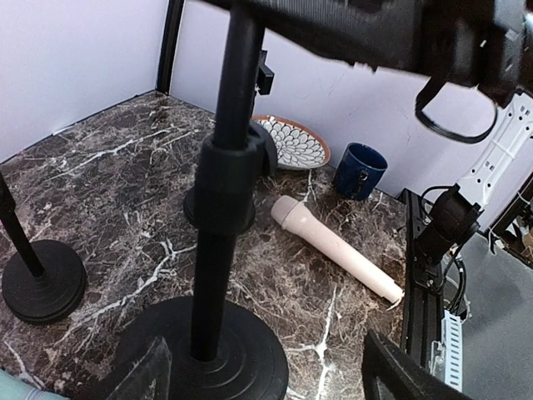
Say whether the arm needs to shift left or right to align with the black stand seen at (43, 278). Reply in plain English.
Left for the black stand seen at (43, 278).

How far forward must the end effector still travel before its fingertips come level with the black stand seen at (43, 278)? Reply in plain English.
Estimated 12.7 centimeters.

